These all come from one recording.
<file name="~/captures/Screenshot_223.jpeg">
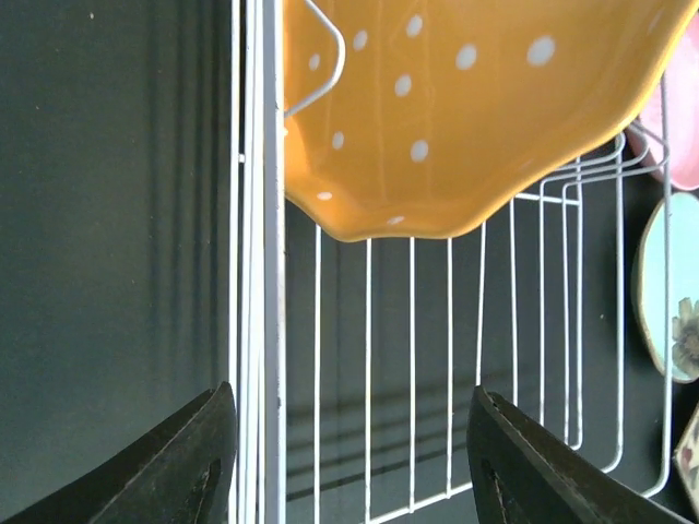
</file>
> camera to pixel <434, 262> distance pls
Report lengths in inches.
~11 in
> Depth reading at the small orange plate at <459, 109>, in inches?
~5 in
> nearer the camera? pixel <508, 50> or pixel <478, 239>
Pixel <508, 50>
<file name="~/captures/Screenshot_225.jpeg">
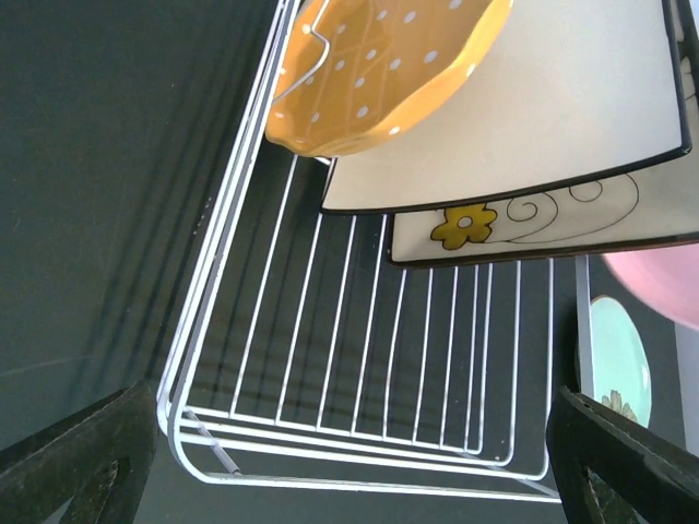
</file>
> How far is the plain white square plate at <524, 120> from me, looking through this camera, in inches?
~10 in
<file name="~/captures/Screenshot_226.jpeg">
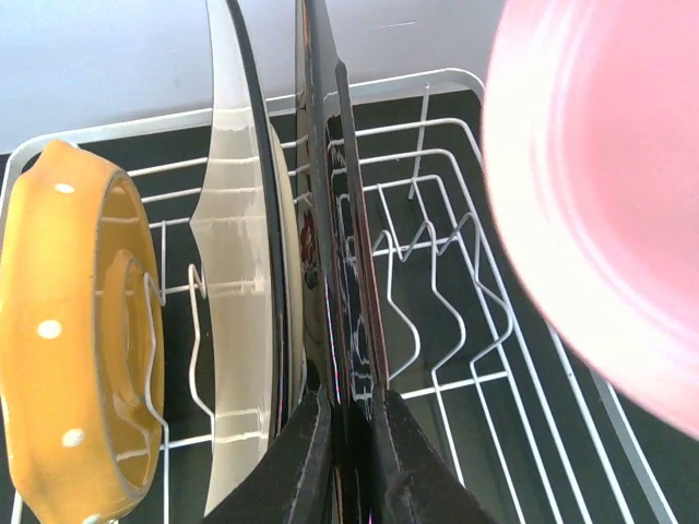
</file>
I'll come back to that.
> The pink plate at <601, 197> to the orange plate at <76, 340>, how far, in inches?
~7 in
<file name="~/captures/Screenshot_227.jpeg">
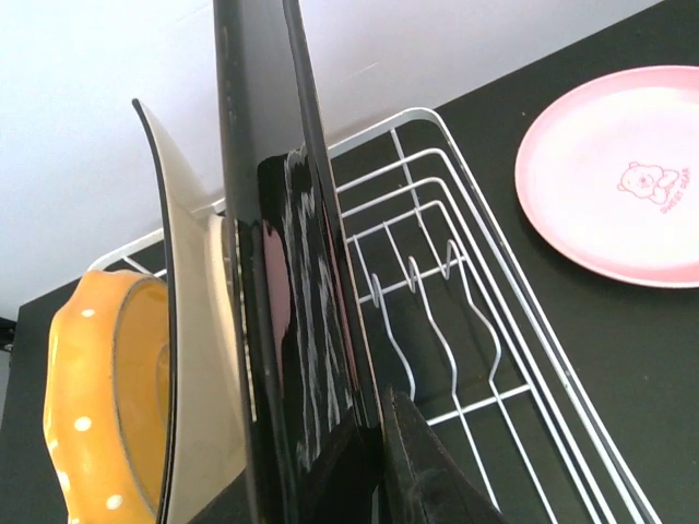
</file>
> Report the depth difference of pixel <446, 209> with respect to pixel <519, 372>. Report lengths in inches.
~3 in
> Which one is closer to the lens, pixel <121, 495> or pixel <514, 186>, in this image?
Pixel <121, 495>
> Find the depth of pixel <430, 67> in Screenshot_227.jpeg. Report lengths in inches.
~16 in
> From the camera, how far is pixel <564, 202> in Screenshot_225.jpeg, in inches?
~11 in
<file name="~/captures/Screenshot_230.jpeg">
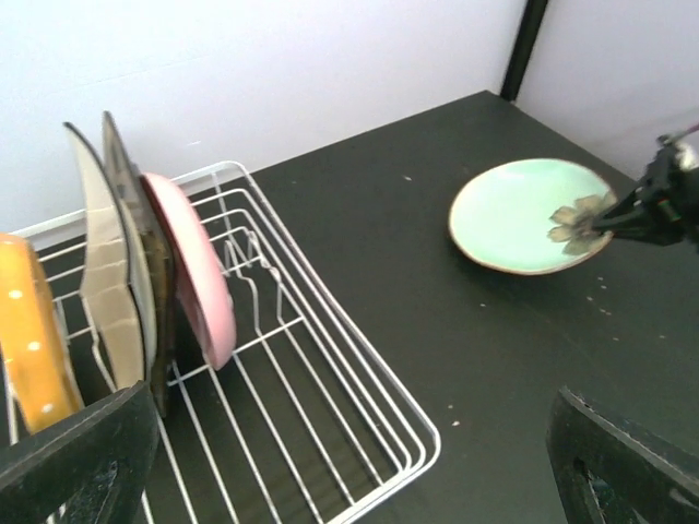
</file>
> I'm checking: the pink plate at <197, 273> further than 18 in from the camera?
No
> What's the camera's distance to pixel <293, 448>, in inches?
~16 in
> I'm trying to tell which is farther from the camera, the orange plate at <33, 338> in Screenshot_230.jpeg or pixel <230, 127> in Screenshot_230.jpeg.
Pixel <230, 127> in Screenshot_230.jpeg
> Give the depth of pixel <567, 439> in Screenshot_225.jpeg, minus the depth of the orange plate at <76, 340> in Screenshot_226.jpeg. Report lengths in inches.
-2 in
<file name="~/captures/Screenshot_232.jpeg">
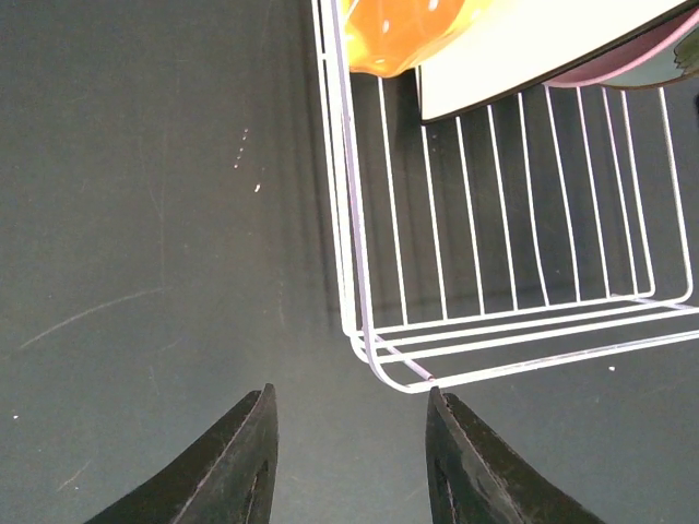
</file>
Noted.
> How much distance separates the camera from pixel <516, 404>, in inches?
~13 in
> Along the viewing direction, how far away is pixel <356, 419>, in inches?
~12 in
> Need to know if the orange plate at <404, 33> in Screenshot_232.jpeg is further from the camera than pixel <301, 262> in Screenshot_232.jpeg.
No
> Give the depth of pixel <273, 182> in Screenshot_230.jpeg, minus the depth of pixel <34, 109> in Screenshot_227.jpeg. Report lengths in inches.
12 in
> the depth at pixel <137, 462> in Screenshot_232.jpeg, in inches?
~10 in
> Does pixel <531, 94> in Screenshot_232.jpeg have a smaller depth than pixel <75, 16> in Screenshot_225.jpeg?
No
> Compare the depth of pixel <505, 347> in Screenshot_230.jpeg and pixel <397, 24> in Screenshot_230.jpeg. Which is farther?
Pixel <397, 24> in Screenshot_230.jpeg
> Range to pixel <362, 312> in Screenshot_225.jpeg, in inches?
~14 in
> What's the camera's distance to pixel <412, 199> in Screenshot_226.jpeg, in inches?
~15 in
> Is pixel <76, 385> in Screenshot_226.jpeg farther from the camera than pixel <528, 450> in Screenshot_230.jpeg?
No
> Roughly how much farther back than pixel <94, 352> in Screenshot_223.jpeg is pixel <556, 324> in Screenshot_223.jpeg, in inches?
~7 in
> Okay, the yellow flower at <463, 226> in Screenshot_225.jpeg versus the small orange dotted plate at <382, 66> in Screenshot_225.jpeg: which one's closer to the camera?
The small orange dotted plate
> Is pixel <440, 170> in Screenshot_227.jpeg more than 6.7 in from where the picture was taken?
Yes
